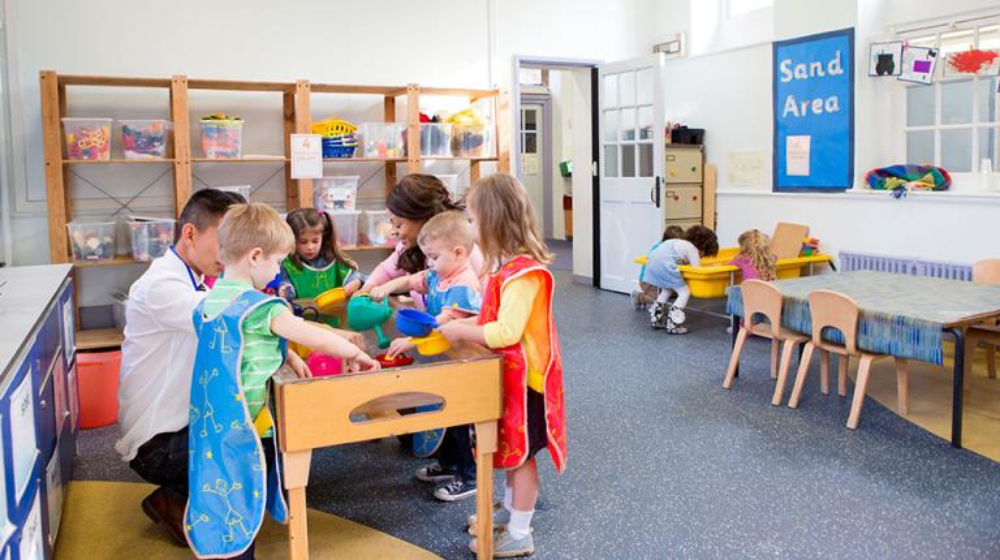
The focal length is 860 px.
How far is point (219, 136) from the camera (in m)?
5.605
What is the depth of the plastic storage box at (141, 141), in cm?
541.4
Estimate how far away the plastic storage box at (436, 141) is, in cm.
628.9
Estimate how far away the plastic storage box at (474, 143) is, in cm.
641.4
